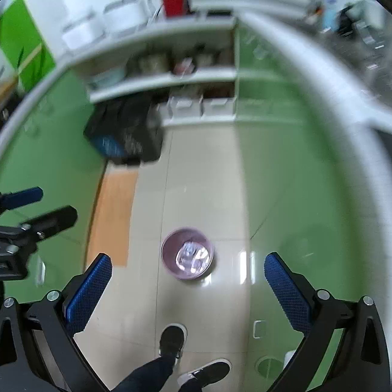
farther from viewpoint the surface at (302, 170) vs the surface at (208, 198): the surface at (208, 198)
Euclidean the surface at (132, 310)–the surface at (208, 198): 72.8 centimetres
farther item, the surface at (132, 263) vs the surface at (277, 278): the surface at (132, 263)
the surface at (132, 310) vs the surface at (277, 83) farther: the surface at (132, 310)
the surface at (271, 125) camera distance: 43.0 centimetres
